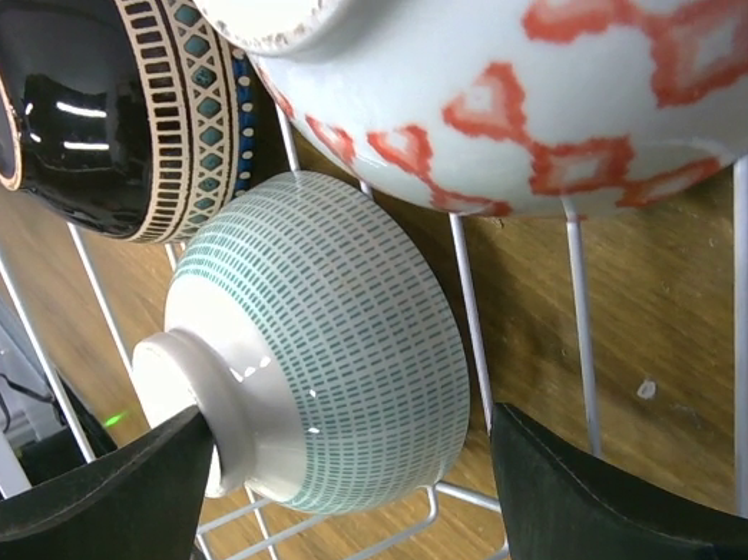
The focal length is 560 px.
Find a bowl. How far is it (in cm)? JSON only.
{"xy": [310, 338], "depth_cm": 14.1}
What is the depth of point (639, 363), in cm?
14.1
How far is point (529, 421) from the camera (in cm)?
12.3
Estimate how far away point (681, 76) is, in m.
0.063
